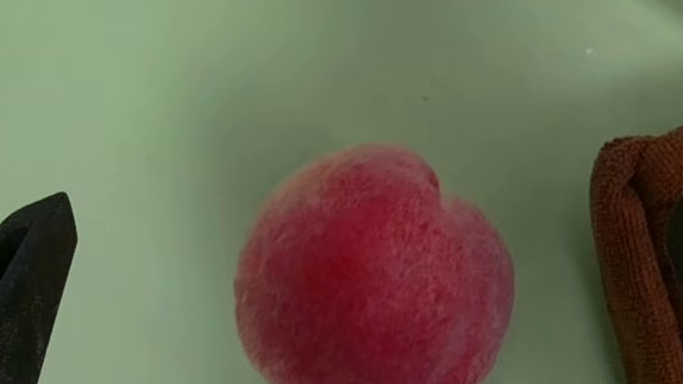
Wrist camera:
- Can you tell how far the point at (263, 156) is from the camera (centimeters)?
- 25.1 cm
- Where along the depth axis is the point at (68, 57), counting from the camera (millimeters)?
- 267 mm
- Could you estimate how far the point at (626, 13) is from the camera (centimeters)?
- 24.9 cm
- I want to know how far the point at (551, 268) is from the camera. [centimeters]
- 23.4 cm
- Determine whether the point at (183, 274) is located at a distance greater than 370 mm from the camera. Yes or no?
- no
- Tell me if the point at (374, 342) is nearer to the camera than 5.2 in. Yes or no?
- no
